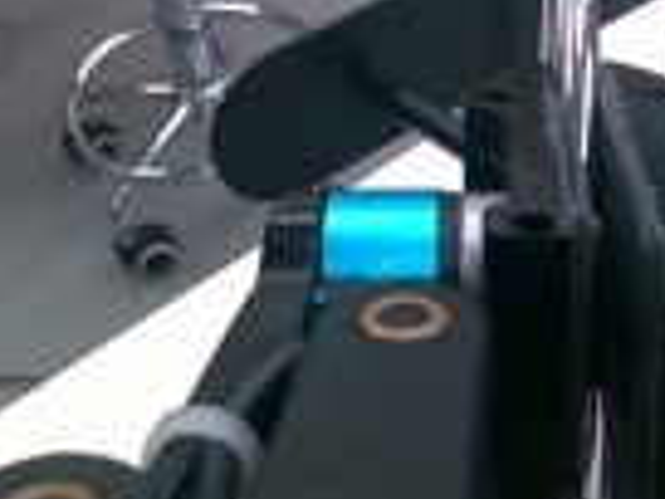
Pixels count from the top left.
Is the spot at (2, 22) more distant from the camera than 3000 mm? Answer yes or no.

No

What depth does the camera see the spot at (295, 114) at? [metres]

0.150 m

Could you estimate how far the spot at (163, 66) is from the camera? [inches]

59.7 in

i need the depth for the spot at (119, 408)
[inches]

14.5 in

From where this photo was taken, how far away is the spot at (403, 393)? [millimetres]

67 mm

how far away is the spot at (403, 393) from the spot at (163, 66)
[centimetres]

149.2 cm

